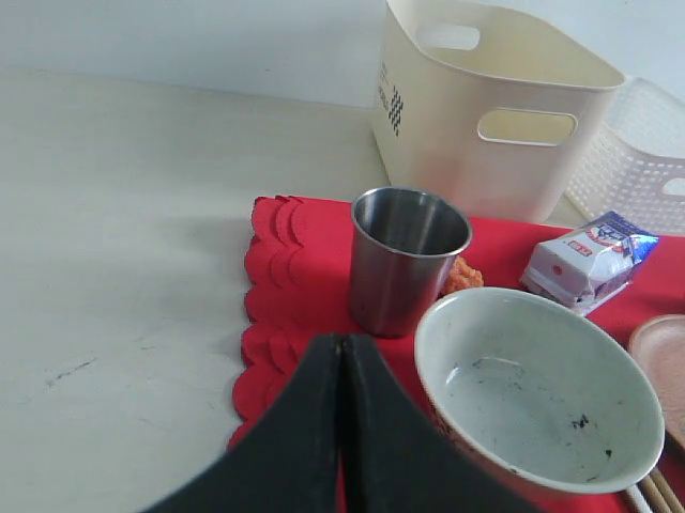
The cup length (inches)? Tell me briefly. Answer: That's around 3.7 inches.
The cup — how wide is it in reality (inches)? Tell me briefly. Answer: 2.4 inches, roughly.
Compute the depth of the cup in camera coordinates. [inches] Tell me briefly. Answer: 11.6 inches from the camera.
